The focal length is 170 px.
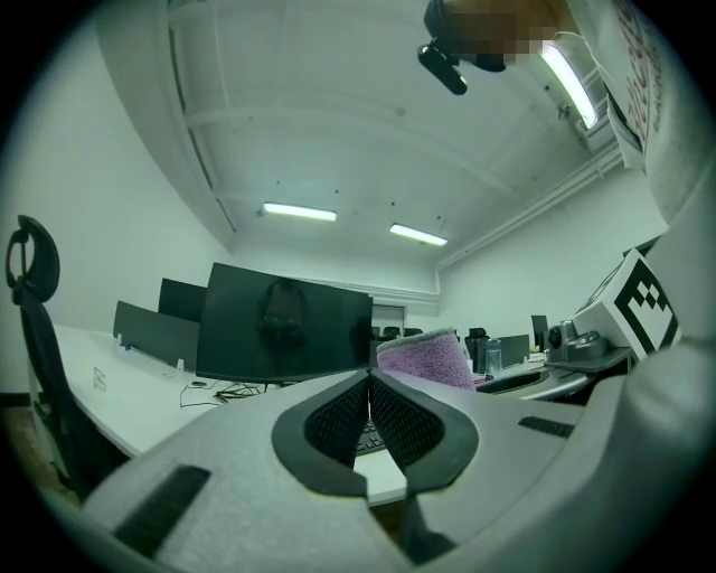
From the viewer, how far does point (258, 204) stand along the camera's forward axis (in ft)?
9.598

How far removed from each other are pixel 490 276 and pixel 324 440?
148.90 inches

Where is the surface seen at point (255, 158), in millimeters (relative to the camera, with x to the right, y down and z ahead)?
(-1753, -2070, 2053)

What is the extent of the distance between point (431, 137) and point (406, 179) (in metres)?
0.818

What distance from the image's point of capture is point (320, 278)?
3621 mm

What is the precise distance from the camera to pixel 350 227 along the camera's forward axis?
3.664 meters

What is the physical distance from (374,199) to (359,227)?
826 millimetres

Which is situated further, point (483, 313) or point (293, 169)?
point (483, 313)

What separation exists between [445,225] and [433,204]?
711 millimetres

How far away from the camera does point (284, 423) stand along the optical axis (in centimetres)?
5.0

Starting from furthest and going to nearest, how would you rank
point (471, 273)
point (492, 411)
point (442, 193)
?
point (471, 273), point (442, 193), point (492, 411)

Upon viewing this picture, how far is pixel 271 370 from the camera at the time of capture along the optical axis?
0.474 m

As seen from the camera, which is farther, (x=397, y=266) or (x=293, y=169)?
(x=397, y=266)

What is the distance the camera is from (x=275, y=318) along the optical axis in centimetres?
51.5

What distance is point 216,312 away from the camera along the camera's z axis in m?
0.420

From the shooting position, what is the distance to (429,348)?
0.110 metres

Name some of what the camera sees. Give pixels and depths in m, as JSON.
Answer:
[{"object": "cloth", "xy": [425, 358], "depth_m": 0.108}]

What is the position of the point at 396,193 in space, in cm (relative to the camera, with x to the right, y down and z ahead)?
(56.7, -167.0, 275.9)
